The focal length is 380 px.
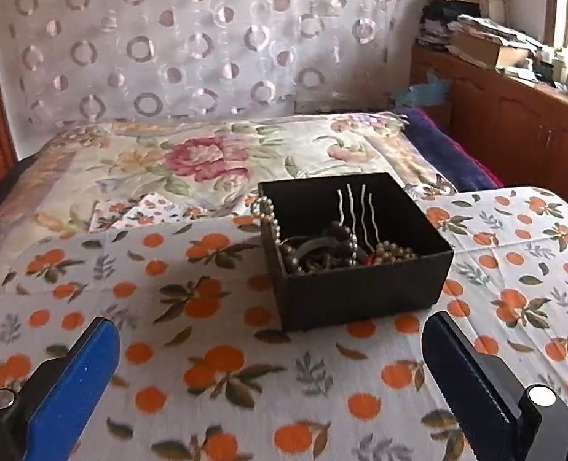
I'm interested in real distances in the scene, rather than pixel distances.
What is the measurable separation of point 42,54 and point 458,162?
82.94 inches

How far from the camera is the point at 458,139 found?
1.842 meters

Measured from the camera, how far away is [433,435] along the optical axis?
7.75 inches

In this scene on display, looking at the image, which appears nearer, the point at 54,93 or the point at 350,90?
the point at 54,93

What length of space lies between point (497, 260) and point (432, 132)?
3.589 feet

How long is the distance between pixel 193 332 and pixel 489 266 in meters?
0.273

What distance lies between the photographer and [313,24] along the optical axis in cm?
188.7

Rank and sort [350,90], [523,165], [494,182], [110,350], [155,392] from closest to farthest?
1. [110,350]
2. [155,392]
3. [494,182]
4. [523,165]
5. [350,90]

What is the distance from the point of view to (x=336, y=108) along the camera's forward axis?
217.3 centimetres

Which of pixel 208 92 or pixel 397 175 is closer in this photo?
pixel 397 175

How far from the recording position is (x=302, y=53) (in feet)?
6.488

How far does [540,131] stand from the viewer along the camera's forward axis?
4.193 feet

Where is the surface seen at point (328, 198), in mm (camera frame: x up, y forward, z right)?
(29, 349, 41)

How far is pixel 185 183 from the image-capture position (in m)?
1.023

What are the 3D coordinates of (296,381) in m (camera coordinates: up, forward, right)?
(-0.100, 0.236, 0.009)

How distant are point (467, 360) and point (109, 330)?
101 millimetres

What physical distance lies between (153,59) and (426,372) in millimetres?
2042

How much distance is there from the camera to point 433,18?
73.46 inches

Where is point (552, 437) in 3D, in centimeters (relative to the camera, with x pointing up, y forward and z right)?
(-4.1, 5.1, 5.2)

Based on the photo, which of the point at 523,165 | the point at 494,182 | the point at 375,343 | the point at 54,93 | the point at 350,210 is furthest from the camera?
the point at 54,93

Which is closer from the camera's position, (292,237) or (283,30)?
(292,237)

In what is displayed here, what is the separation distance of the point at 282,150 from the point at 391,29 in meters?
1.388

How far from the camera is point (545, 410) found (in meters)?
0.059
